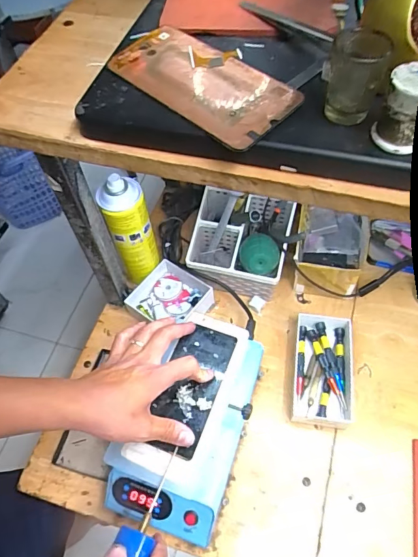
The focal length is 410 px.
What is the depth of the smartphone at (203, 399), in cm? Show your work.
Opposite edges: (213, 329), (164, 451)
Actual size across the line of sight ≈ 15.2 cm
Size in pixels = √((213 - 164)² + (451 - 329)²) = 131 px
Depth = focal length · actual size / size in pixels = 410 · 15.2 / 131 = 47.6 cm
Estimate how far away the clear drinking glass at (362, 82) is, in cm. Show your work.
Opposite edges: (368, 29), (343, 125)
Actual size across the line of sight ≈ 6.3 cm
Size in pixels = √((368 - 343)² + (125 - 29)²) = 99 px
Depth = focal length · actual size / size in pixels = 410 · 6.3 / 99 = 26.1 cm
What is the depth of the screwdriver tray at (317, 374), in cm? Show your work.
Opposite edges: (328, 316), (322, 426)
Actual size across the line of sight ≈ 16.1 cm
Size in pixels = √((328 - 322)² + (426 - 316)²) = 110 px
Depth = focal length · actual size / size in pixels = 410 · 16.1 / 110 = 60.0 cm
